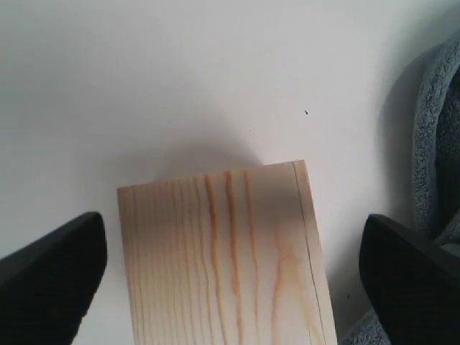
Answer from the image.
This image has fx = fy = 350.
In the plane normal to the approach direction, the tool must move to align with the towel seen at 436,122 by 123mm right and 19mm up.
